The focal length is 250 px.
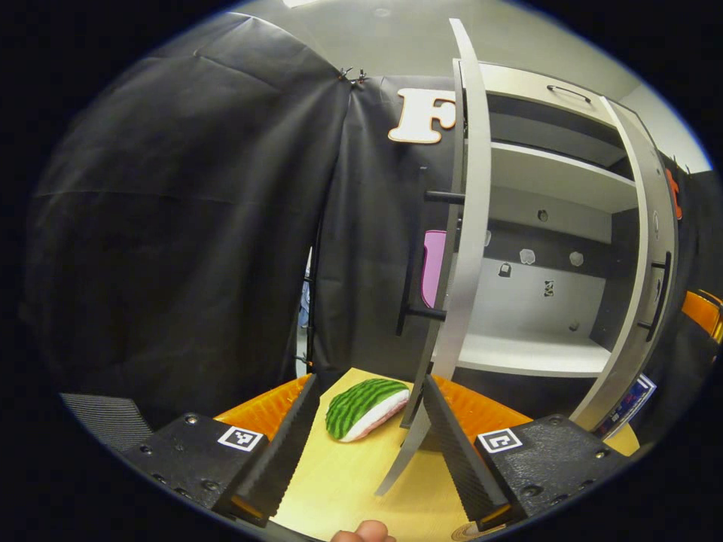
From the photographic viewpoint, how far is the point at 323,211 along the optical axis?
77.8 cm

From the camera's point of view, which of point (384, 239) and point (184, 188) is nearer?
point (184, 188)

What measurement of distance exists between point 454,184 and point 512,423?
372mm

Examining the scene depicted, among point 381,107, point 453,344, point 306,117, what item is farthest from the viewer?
point 381,107

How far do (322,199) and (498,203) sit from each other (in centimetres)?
54.0

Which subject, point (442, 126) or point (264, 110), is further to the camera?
point (442, 126)

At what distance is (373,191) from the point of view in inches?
30.32

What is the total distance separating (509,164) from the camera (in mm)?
394

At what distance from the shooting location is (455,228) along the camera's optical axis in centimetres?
35.6

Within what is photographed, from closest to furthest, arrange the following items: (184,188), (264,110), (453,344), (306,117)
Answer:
(453,344), (184,188), (264,110), (306,117)

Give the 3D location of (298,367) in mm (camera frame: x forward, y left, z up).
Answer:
(963, 284, -482)

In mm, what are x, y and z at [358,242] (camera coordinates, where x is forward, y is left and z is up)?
(806, 12, 108)

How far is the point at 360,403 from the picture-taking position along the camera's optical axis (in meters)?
0.519

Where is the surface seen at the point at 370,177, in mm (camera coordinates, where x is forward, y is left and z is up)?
(766, -28, 364)

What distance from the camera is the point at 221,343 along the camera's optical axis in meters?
0.500

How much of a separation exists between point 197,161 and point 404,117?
2.221 feet

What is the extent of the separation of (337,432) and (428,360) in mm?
328

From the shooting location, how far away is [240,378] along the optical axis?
1.836 ft

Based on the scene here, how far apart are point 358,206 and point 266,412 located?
77.2 centimetres

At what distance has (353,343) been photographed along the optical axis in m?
0.866

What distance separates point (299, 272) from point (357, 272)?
199 mm

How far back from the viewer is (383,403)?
53.1 cm

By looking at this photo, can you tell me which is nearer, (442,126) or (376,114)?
(442,126)
